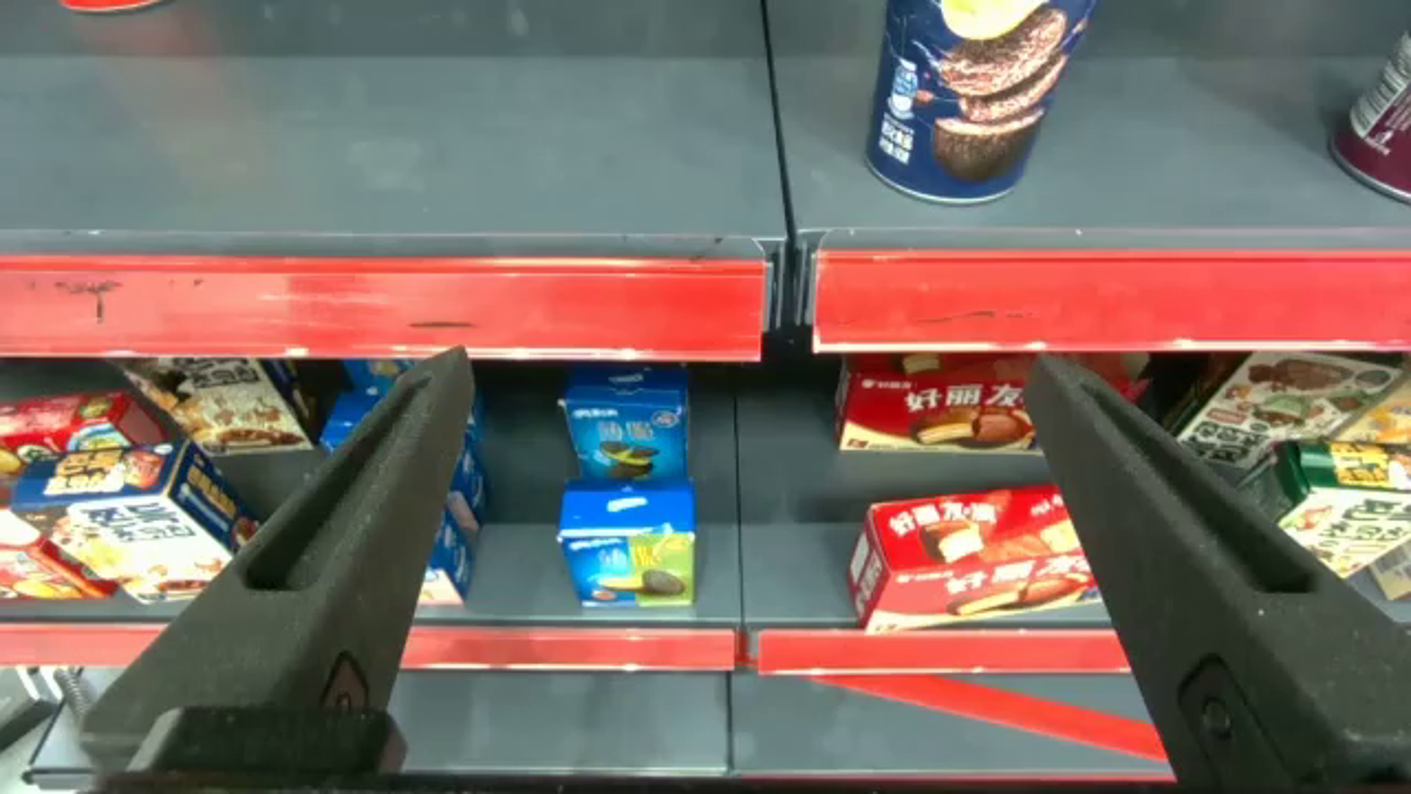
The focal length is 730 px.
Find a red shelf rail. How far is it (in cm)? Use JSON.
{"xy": [552, 307], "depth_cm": 29.4}
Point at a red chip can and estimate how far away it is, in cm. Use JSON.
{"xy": [1374, 133], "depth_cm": 29.4}
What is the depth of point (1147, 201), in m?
0.296
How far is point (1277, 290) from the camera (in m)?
0.288
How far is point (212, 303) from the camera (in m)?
0.284
